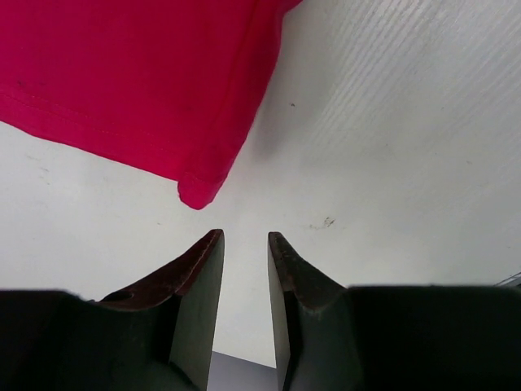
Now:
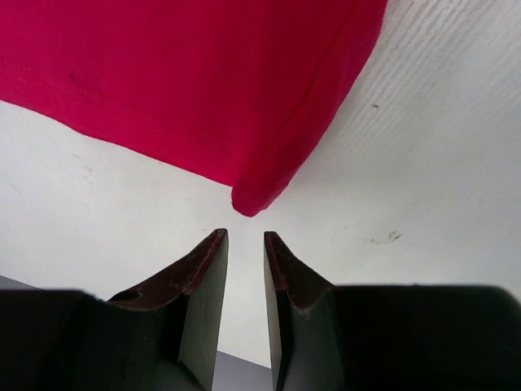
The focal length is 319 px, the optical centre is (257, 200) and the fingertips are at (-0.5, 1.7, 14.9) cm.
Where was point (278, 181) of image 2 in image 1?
[217, 175]
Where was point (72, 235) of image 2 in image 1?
[34, 234]
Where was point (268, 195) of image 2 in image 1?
[210, 188]
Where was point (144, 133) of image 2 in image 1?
[92, 134]
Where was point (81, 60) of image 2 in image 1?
[26, 67]
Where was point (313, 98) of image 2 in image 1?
[235, 99]
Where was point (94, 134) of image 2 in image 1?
[46, 136]
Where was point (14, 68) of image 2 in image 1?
out of view
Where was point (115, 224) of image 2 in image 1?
[75, 222]
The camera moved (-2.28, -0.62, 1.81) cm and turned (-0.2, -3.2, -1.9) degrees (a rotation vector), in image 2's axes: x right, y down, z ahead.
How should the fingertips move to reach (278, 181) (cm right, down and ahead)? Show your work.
In image 1: (217, 175)
Lens distortion: small
Corrected for the turn = (217, 175) rotated by (0.2, 3.2, 1.9) degrees = (236, 173)
Disparity in x = 236 - 278 = -42 px
Pixels from centre = 236 - 257 = -21 px
Depth = (focal length · move right - pixels from centre · move ahead) / disparity = (319 · (-2.28) - (-21) · 1.81) / (-42) = (-727.32 - (-38.01)) / (-42) = -689.31 / (-42) = 16.4 cm
Right of the camera = (x - centre x) · depth / focal length = (278 - 257) · 16.4 / 319 = 1.1 cm
Down from the camera = (y - centre y) · depth / focal length = (181 - 200) · 16.4 / 319 = -1.0 cm
From the fingertips = (right, down, depth) - fingertips = (1.1, -1.0, 16.4) - (-0.5, 1.7, 14.9) = (1.6, -2.7, 1.5) cm
Would closing now pinch that exact spot? no
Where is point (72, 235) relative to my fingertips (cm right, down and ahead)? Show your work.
In image 1: (34, 234)
Lens distortion: small, but the parallax is too slight for a reliable depth
Depth by eye ≈ 25.9 cm
Right of the camera = (x - centre x) · depth / focal length = (72 - 257) · 25.9 / 319 = -15.0 cm
Down from the camera = (y - centre y) · depth / focal length = (235 - 200) · 25.9 / 319 = 2.8 cm
From the fingertips = (right, down, depth) - fingertips = (-15.0, 2.8, 25.9) - (-0.5, 1.7, 14.9) = (-14.5, 1.1, 11.0) cm
Would closing now pinch that exact spot? no
